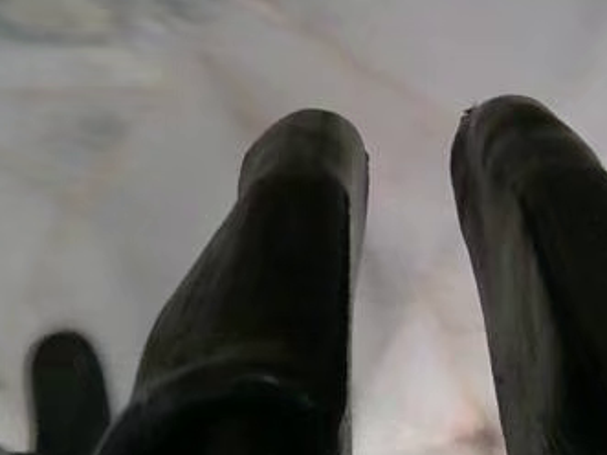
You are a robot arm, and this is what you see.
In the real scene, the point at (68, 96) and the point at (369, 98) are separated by 27.2 cm, point to point.
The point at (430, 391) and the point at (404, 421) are 3.5 cm apart.
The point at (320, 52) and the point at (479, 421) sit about 35.9 cm from each other.
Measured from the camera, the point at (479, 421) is 64.8 cm away.
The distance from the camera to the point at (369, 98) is 65.3 cm.
